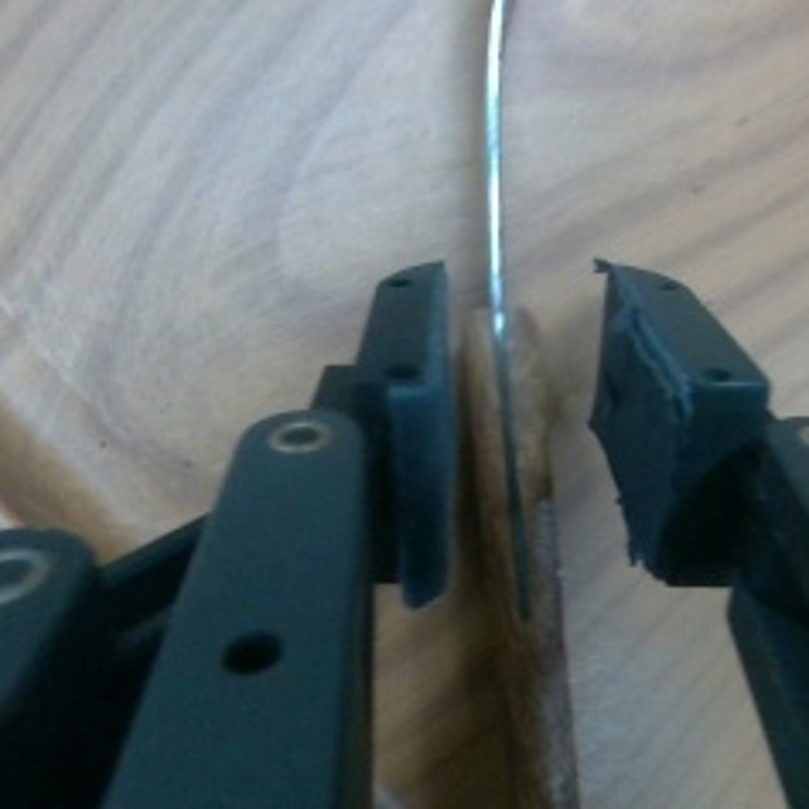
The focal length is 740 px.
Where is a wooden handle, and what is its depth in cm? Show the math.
Location: (530, 636)
Endpoints: (484, 562), (559, 556)
Size in pixels = √((559 − 484)² + (562 − 556)²) = 75 px
Real size ≈ 1.0 cm
Distance = focal length × real size ÷ size in pixels = 740 × 1.0 ÷ 75 = 9.9 cm
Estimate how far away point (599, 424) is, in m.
0.095
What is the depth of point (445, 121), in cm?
10.7
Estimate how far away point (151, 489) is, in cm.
10.1
